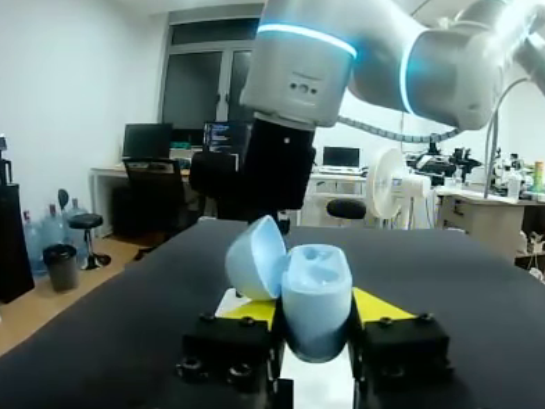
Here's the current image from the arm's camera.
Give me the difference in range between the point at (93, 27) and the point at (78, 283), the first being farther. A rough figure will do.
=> Roughly 27cm.
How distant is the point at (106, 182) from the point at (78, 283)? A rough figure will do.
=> Roughly 119cm.
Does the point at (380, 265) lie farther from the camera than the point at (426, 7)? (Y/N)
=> N.
